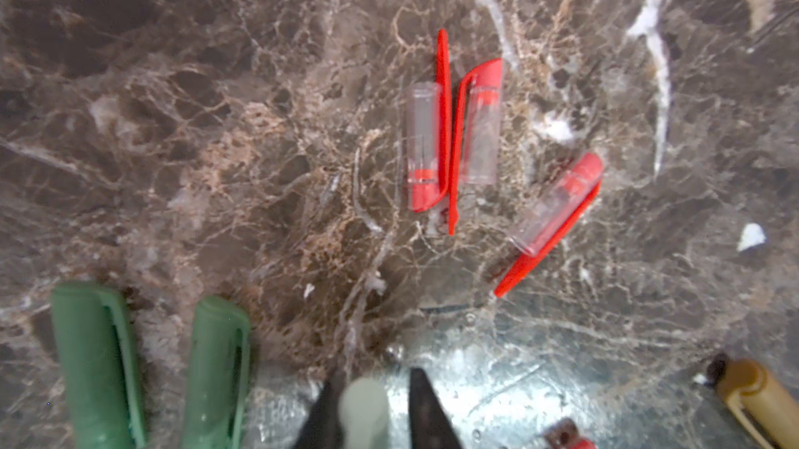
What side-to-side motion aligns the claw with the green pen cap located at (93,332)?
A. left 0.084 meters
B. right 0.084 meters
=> A.
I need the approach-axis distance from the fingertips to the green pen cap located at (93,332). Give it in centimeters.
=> 0.6 centimeters
